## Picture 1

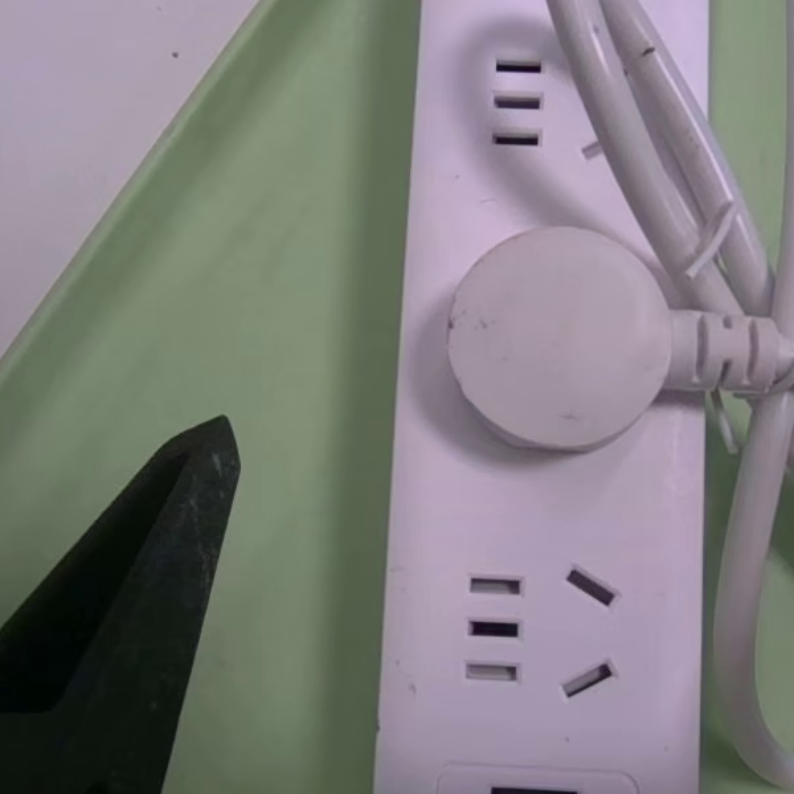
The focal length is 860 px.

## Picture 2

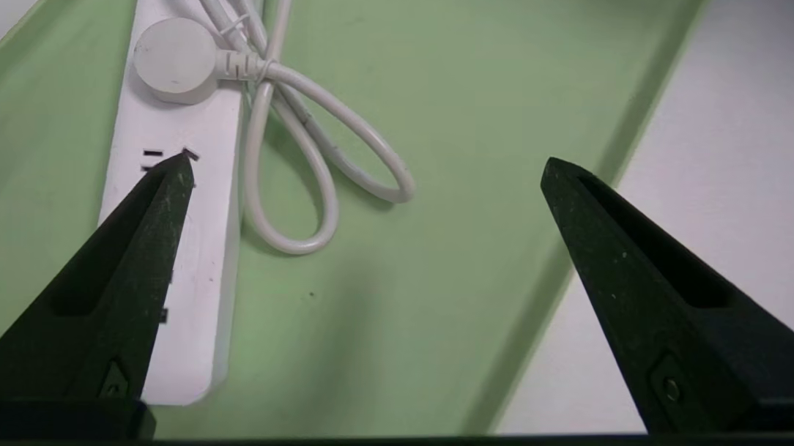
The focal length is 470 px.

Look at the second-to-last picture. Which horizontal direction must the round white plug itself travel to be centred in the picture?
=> Left
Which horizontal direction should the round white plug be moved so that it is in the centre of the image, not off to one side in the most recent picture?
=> Right
